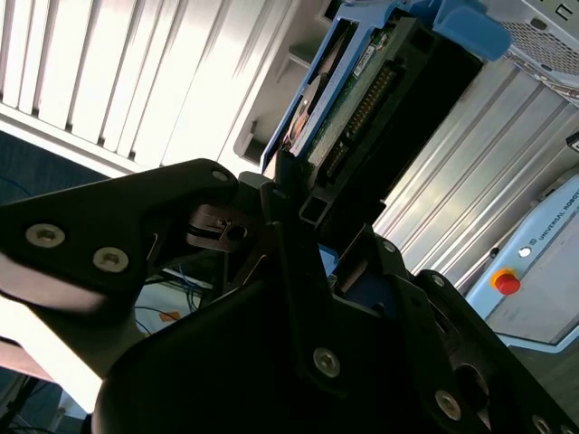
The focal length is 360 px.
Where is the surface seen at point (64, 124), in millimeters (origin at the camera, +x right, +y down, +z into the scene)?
(-275, -111, 435)

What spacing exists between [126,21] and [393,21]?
0.364 m

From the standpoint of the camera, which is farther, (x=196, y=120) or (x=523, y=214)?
(x=523, y=214)

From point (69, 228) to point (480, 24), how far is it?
0.114 metres

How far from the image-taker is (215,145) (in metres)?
0.449

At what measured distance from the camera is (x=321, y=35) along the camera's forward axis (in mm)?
378

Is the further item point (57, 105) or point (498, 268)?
point (498, 268)

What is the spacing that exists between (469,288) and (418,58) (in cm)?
54.3

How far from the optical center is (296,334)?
70 millimetres

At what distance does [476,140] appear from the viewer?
0.443 metres

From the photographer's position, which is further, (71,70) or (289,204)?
(71,70)

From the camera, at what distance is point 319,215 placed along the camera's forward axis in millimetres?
129

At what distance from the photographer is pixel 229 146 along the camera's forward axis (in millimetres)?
451

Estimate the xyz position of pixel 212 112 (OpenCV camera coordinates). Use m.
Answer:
(-0.092, -0.123, 0.429)

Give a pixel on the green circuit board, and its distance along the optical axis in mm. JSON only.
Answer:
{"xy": [356, 80], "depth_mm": 127}

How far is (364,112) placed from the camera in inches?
4.56

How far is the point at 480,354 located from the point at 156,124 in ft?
1.402

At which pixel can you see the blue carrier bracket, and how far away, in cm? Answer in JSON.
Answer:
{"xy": [461, 27], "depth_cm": 9.8}

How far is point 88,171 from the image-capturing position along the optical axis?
1.353m
